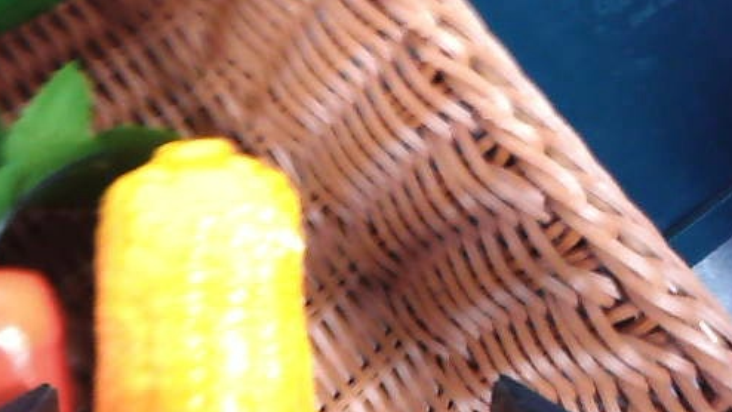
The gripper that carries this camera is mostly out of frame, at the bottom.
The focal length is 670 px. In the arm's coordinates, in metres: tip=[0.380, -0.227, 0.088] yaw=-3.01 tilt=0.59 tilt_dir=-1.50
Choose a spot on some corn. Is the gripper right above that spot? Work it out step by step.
Corn: at (206, 384)
Going straight down, the gripper lands at: (281, 397)
Offset right in the picture ≈ -0.015 m
Offset up in the picture ≈ 0.003 m
Picture right, in the arm's axes = (cos(yaw), sin(yaw)) = (cos(-3.01), sin(-3.01)) = (-0.991, -0.131)
Picture up, in the arm's axes = (-sin(yaw), cos(yaw)) = (0.131, -0.991)
Move = offset right × picture right + offset up × picture up = -0.015 × (-0.991, -0.131) + 0.003 × (0.131, -0.991) = (0.015, -0.001) m
New position = tip + move = (0.380, -0.227) + (0.015, -0.001) = (0.395, -0.228) m
Length of the move = √(0.015² + (-0.001)²) = 0.015 m
Lined up (within 0.02 m)? 0.015 < 0.02, so yes
